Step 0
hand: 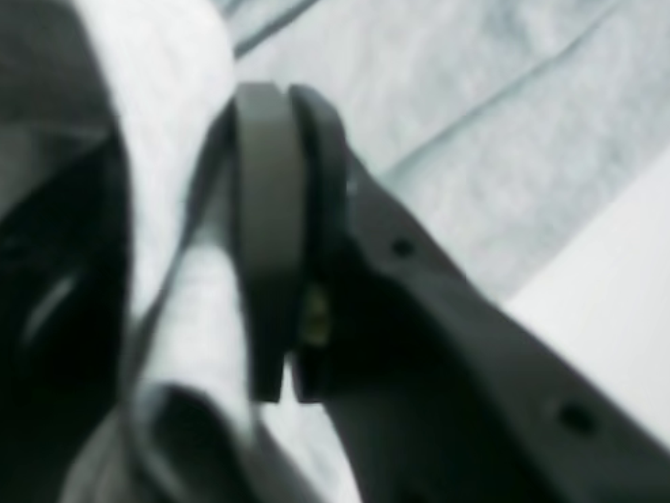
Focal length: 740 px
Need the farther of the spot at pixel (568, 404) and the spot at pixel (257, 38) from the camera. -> The spot at pixel (257, 38)
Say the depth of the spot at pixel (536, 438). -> 6.3cm
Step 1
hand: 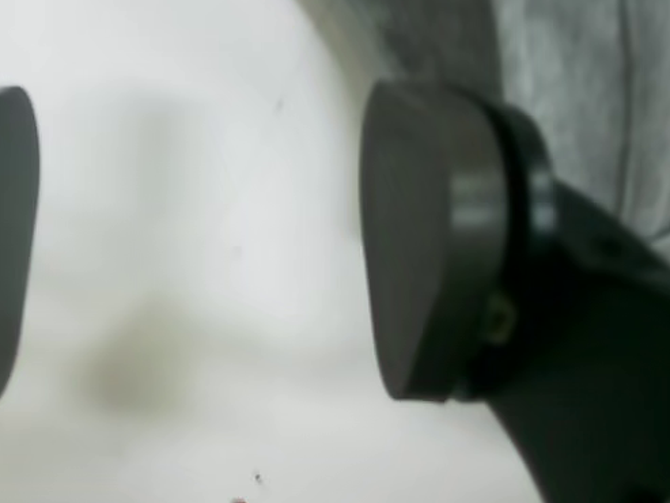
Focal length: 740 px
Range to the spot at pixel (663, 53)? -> 18.2cm
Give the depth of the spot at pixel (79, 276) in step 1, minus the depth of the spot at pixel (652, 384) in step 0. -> -5.2cm
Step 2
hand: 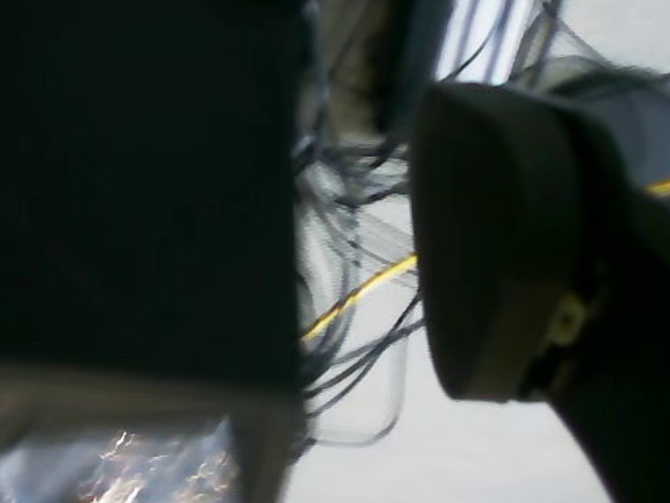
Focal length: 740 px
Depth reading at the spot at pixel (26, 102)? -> 39.5cm
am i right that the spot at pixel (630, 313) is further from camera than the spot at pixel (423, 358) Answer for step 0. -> Yes
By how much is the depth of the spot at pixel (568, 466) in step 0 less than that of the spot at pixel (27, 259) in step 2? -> 25.9cm
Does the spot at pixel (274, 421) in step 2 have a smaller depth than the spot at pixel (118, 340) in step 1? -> No
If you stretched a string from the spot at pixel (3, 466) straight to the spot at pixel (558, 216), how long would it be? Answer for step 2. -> 28.4cm
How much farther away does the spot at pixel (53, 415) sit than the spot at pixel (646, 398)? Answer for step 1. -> 15.6cm
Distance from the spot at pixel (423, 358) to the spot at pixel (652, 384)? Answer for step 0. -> 22.0cm
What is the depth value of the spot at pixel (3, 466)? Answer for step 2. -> 29.7cm
